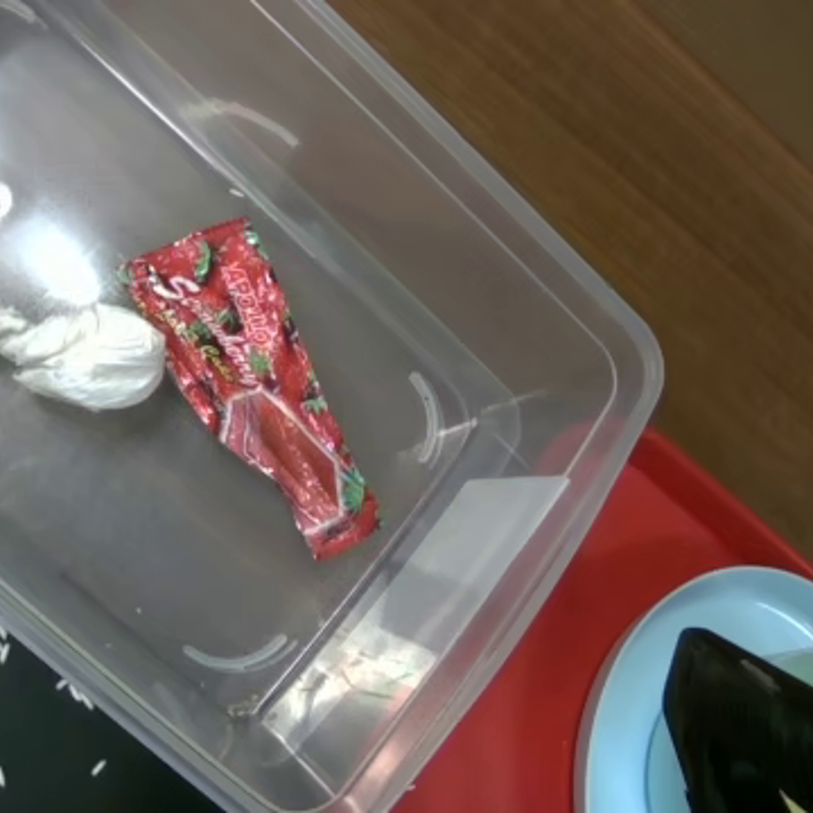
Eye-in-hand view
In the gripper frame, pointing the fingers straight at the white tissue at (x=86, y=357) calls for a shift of 77 millimetres to the left and 20 millimetres down.
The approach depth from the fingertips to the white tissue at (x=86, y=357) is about 156 millimetres.
